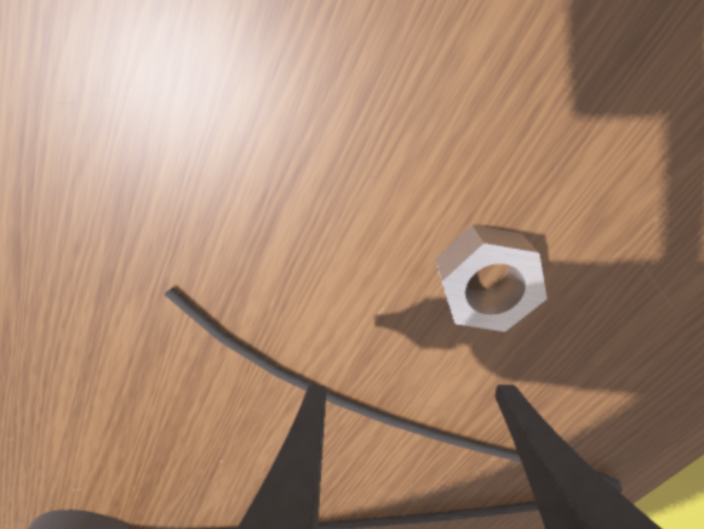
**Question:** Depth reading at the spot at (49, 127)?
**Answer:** Roughly 157 mm

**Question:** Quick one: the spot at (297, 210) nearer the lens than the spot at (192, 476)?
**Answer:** Yep

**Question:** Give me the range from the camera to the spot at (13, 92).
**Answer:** Roughly 151 mm

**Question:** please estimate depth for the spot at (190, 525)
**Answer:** Roughly 279 mm

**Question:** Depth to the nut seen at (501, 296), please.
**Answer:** Roughly 173 mm

